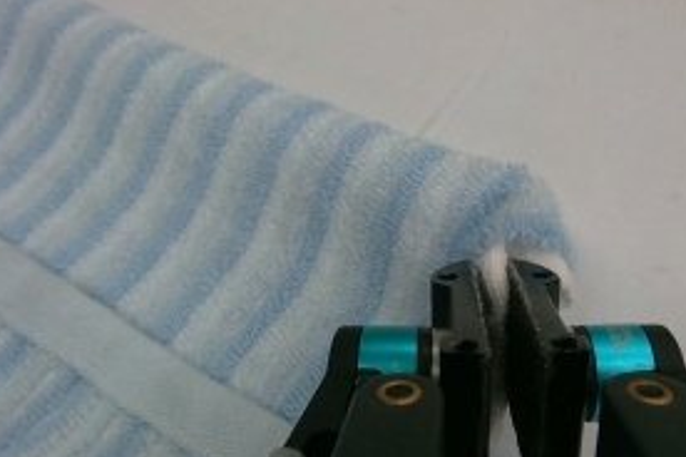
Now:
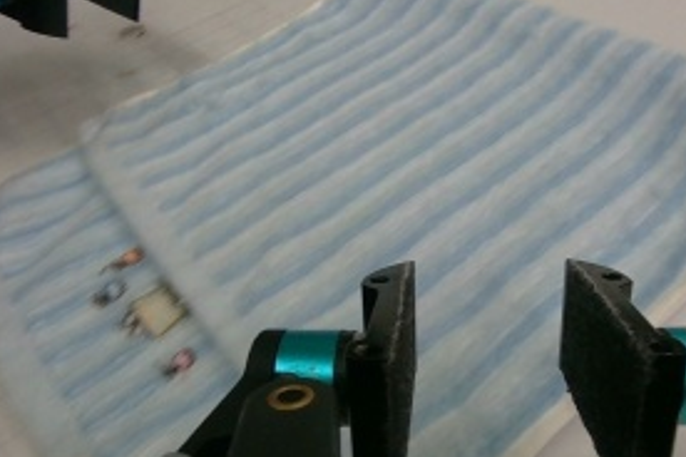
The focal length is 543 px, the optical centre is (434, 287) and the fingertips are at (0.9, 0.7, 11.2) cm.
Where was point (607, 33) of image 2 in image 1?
[253, 83]
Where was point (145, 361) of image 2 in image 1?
out of view
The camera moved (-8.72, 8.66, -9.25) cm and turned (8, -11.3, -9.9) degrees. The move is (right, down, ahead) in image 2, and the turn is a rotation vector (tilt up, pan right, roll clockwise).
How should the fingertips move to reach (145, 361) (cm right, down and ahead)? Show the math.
In image 1: out of view, so can't triangulate
Estimated depth ≈ 18.4 cm
Right of the camera = (x - centre x) × depth / focal length = (145 - 434) × 18.4 / 543 = -9.8 cm
Down from the camera = (y - centre y) × depth / focal length = (361 - 287) × 18.4 / 543 = 2.5 cm
From the fingertips = (right, down, depth) - fingertips = (-9.8, 2.5, 18.4) - (0.9, 0.7, 11.2) = (-10.7, 1.8, 7.2) cm
Would the fingertips close on that exact spot? no
